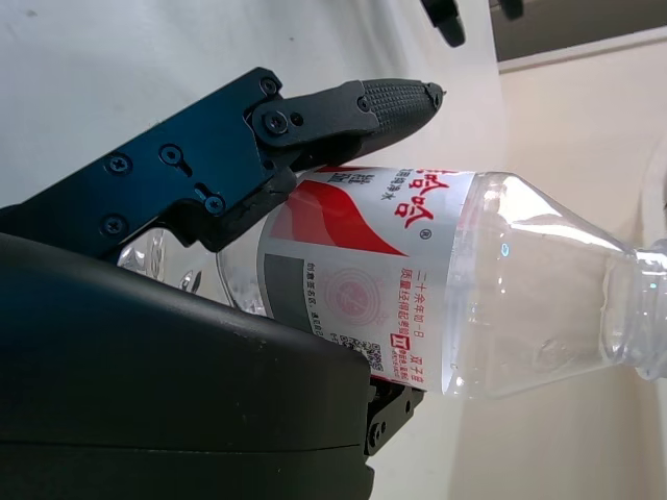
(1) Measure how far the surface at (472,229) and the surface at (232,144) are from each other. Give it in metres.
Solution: 0.05
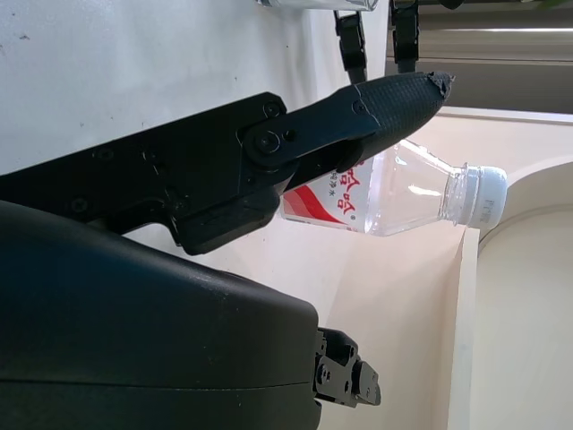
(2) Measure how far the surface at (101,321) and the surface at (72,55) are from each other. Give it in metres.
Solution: 0.13
